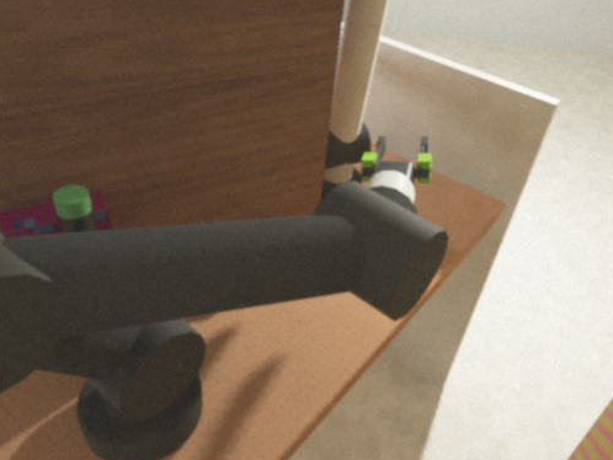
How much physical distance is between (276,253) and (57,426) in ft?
1.106

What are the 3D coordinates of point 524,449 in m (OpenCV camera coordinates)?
(0.512, 0.515, 1.262)

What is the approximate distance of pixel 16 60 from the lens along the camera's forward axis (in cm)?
49.9

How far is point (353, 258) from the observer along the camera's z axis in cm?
46.0

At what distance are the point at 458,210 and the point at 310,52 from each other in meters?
0.426

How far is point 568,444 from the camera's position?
1.280 metres

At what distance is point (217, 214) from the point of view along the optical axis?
2.405 feet

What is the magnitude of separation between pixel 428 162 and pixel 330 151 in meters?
0.220

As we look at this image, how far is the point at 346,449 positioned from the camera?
4.045ft

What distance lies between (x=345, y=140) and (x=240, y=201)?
0.217m

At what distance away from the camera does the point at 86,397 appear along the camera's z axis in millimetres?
573

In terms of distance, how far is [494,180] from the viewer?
3.310 ft

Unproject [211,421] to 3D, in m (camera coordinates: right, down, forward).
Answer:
(-0.103, 0.207, 0.600)

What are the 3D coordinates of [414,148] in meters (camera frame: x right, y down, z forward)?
(0.218, -0.166, 1.090)

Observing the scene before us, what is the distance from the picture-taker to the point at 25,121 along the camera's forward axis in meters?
0.534

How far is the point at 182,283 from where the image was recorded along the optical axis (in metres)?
0.396
